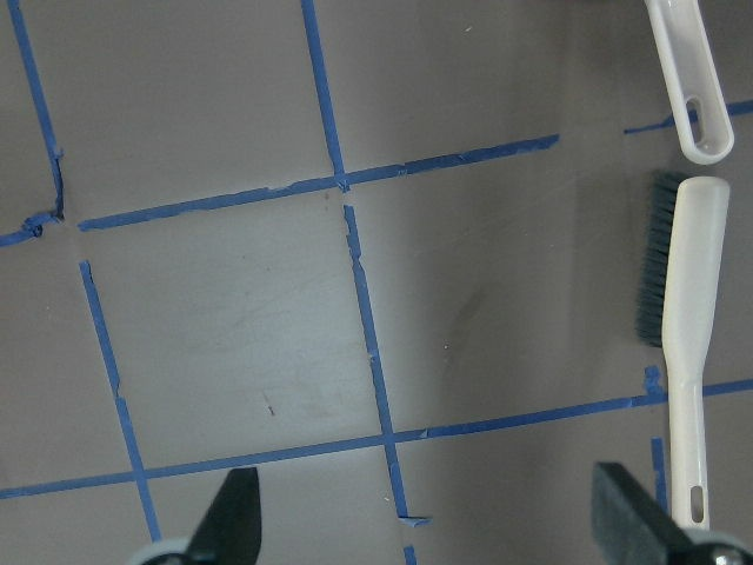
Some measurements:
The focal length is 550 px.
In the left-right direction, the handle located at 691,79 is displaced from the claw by 19.4 cm right.
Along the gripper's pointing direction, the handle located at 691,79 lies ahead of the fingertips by 22.6 cm.
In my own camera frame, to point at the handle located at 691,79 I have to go up.
